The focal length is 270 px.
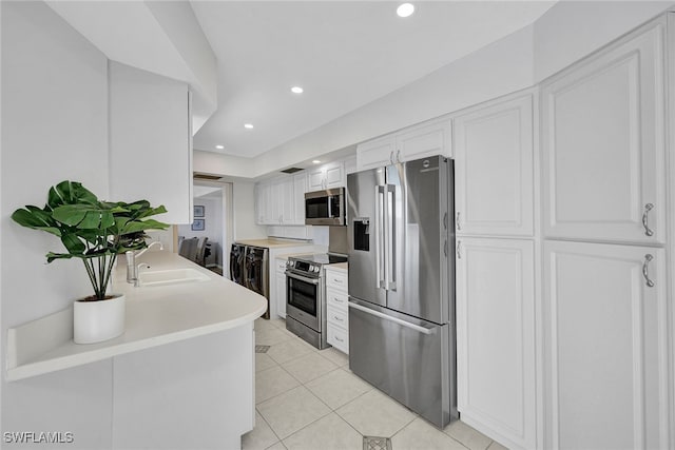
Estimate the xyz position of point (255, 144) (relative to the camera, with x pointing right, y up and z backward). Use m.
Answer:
(-1.11, 1.09, -3.71)

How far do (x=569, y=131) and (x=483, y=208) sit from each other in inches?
21.6

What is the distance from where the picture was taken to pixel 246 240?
4.82m

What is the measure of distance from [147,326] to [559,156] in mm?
1981

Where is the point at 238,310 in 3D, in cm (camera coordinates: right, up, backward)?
(-44, -38, -122)

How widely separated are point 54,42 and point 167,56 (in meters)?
0.40

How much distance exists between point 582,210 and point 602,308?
0.43 m

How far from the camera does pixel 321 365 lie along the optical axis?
102 inches

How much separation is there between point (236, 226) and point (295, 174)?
5.28 feet

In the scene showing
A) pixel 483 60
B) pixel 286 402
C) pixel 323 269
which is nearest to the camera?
pixel 483 60

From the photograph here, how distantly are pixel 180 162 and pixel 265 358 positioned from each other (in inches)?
82.3

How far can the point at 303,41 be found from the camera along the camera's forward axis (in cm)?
161

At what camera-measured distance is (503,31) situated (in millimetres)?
1503

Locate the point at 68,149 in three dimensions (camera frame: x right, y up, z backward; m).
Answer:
(-0.94, 0.26, -0.95)

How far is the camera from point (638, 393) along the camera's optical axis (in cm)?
107

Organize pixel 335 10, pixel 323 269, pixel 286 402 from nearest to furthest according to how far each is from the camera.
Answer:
pixel 335 10, pixel 286 402, pixel 323 269

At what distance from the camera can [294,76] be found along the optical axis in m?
2.01

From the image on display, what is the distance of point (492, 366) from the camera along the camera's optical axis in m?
1.65

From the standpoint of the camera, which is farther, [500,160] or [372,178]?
[372,178]

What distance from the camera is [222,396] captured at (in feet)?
4.67

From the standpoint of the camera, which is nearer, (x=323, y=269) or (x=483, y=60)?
(x=483, y=60)

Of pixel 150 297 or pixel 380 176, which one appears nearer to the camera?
pixel 150 297

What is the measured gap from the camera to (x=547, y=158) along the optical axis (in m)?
1.40
